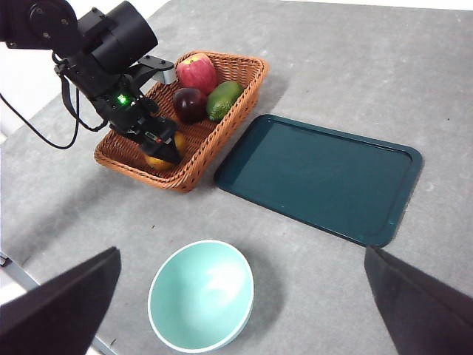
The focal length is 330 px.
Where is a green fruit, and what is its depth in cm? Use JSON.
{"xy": [223, 98], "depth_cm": 54.3}
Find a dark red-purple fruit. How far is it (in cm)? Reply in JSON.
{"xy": [190, 103], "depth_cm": 55.3}
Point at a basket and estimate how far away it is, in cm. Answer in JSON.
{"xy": [222, 133], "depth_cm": 50.7}
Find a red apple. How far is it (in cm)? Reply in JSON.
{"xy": [196, 72], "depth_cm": 58.2}
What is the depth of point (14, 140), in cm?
72.6
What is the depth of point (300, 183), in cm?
47.3
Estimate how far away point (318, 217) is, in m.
0.435
